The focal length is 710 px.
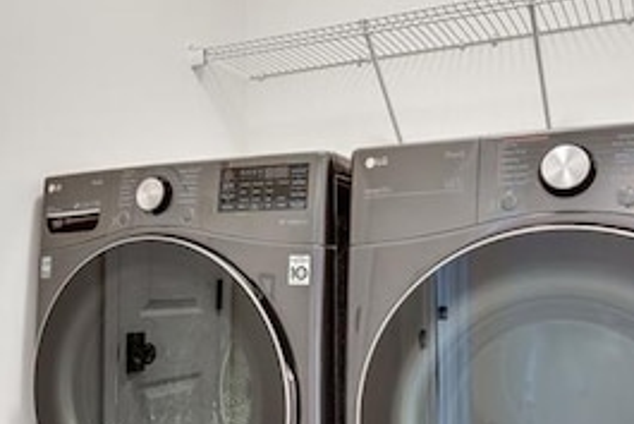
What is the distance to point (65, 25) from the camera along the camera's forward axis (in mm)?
1616

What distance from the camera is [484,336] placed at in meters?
1.11

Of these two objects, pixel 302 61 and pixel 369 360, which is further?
pixel 302 61

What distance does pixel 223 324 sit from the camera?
1.28 meters

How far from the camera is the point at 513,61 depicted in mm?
1969

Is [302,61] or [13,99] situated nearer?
[13,99]

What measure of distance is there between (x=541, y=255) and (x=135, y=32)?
1.23 m

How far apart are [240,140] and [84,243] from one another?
3.09 ft

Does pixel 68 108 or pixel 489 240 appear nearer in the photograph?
pixel 489 240

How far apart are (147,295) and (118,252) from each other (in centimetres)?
10

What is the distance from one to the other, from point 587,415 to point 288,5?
63.9 inches

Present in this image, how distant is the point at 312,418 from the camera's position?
117 centimetres

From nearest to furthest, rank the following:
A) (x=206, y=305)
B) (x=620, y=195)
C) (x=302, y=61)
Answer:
(x=620, y=195) < (x=206, y=305) < (x=302, y=61)

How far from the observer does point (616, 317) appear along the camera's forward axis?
40.7 inches

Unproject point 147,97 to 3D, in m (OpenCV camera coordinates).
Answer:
(-0.45, -0.30, 1.86)

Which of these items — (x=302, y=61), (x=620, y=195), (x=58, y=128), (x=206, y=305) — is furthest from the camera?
(x=302, y=61)

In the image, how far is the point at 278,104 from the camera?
89.3 inches

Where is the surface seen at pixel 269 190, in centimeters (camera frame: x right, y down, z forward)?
(-9, -4, 127)

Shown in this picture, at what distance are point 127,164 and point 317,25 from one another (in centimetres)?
79

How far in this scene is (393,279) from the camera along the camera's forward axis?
1159 mm

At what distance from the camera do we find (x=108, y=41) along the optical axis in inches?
68.6

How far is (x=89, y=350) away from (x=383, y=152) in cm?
70

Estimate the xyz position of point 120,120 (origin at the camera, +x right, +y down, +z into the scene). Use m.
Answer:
(-0.49, -0.22, 1.76)
